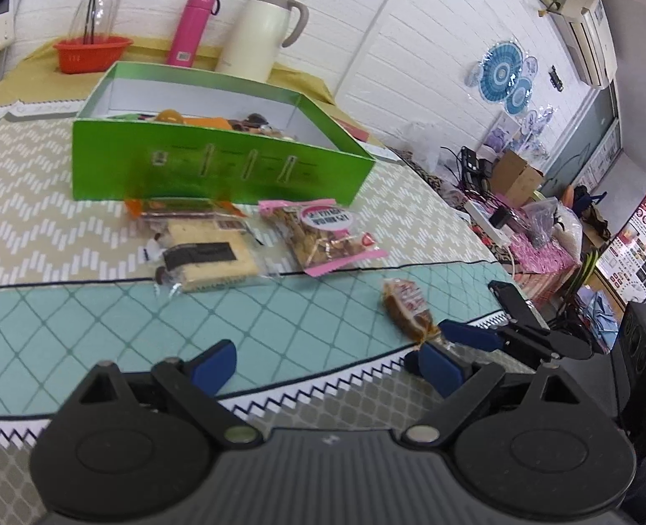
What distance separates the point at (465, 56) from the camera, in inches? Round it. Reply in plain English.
The point at (465, 56) is at a depth of 35 inches.
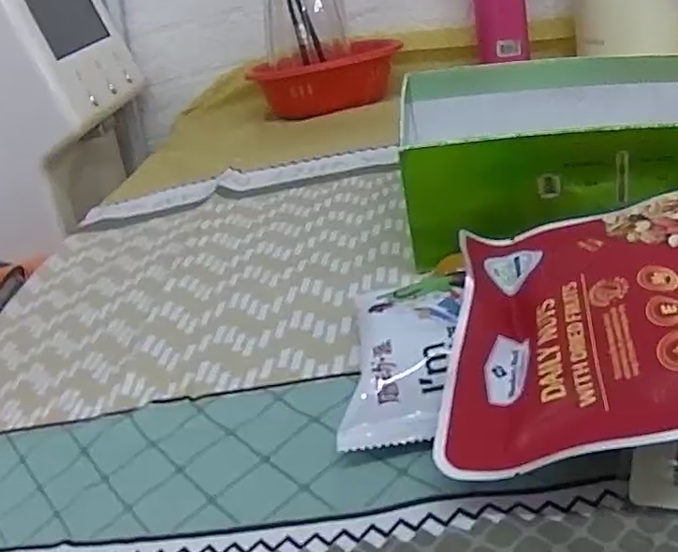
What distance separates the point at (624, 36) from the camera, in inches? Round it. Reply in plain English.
The point at (624, 36) is at a depth of 29 inches.
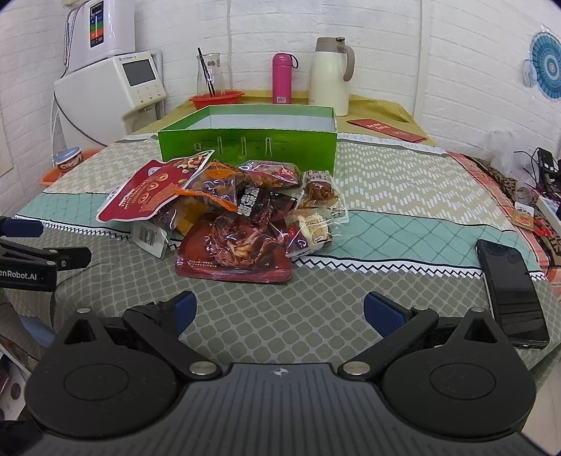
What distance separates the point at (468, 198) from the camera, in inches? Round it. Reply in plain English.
The point at (468, 198) is at a depth of 13 inches.
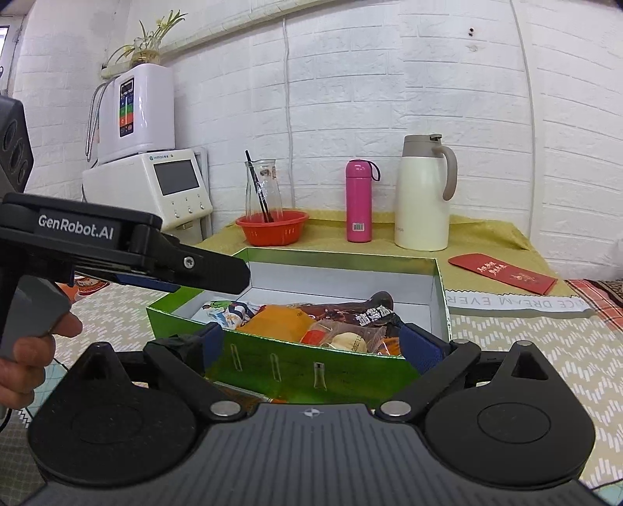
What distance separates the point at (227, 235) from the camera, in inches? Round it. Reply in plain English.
The point at (227, 235) is at a depth of 32 inches.
